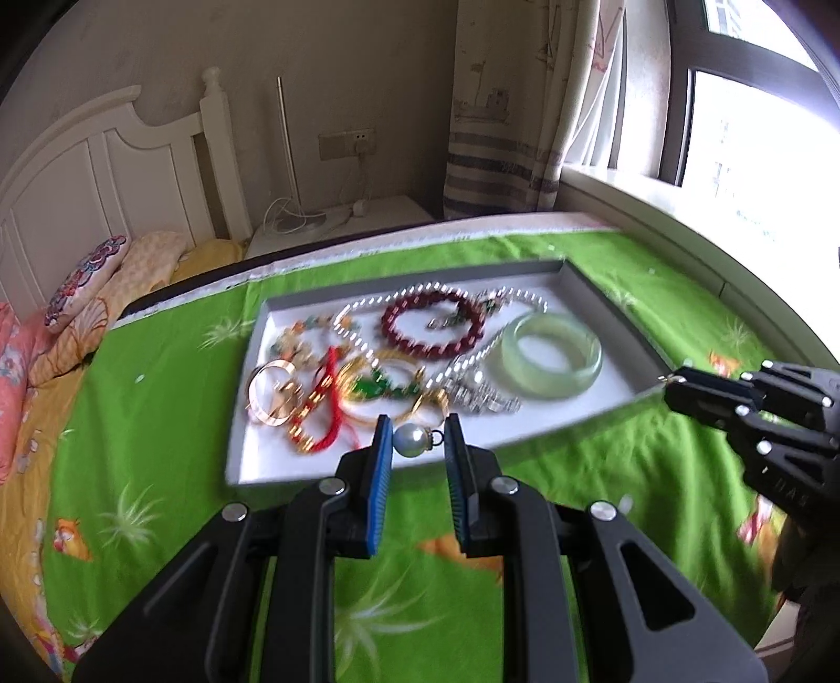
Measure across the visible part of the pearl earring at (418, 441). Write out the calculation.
True span: about 1.2 cm
Edges: (409, 422), (424, 452)
Span in pixels = sqrt((424 - 409)^2 + (452 - 422)^2) = 34 px
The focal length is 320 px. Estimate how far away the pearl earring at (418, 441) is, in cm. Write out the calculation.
Distance from the camera = focal length * true span / span in pixels = 320 * 1.2 / 34 = 11.3 cm
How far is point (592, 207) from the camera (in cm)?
51.3
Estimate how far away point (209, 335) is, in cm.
26.9
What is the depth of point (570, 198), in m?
0.559
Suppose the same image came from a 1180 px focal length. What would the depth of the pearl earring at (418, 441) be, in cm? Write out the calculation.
Distance from the camera = focal length * true span / span in pixels = 1180 * 1.2 / 34 = 41.6 cm
